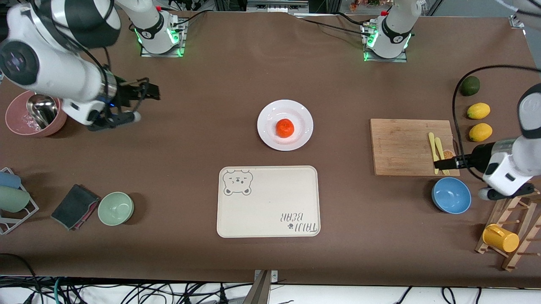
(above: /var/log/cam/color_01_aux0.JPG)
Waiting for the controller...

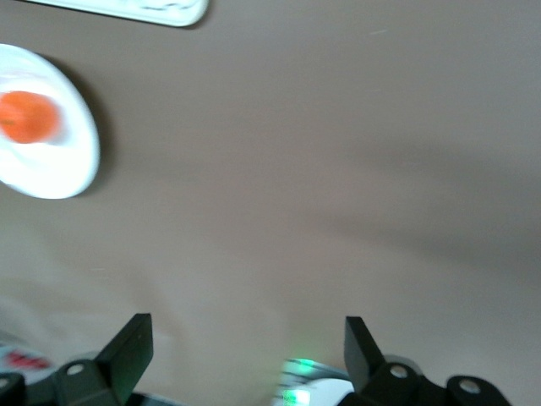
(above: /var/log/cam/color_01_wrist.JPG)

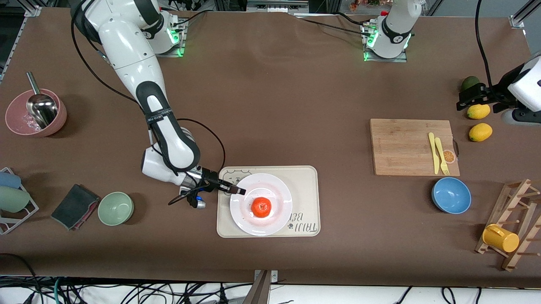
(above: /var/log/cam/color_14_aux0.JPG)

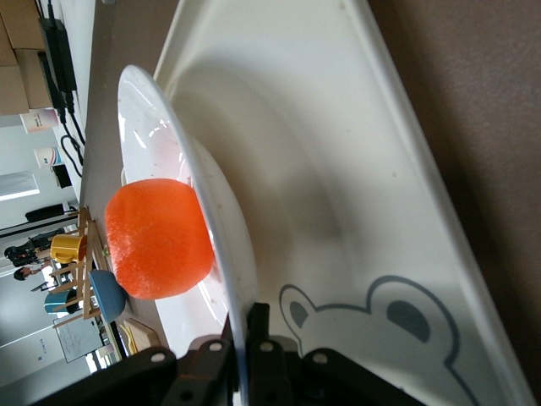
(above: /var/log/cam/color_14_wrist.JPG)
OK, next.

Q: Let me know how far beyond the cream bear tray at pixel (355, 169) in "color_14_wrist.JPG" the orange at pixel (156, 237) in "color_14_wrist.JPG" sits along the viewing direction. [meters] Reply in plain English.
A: About 0.05 metres further away.
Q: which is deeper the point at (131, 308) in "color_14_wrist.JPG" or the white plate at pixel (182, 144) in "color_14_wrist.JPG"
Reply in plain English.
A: The point at (131, 308) in "color_14_wrist.JPG" sits farther back.
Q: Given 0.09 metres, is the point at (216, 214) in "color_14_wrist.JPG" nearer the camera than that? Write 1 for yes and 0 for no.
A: 0
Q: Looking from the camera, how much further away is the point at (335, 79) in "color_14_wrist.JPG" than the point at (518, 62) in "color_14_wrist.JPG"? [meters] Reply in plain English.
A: 0.04 metres more distance.
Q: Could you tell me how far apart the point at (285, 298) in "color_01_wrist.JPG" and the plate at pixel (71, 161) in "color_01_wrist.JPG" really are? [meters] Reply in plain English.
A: About 0.41 metres.
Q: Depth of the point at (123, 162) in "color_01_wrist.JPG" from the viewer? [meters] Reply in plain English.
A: 0.51 metres.
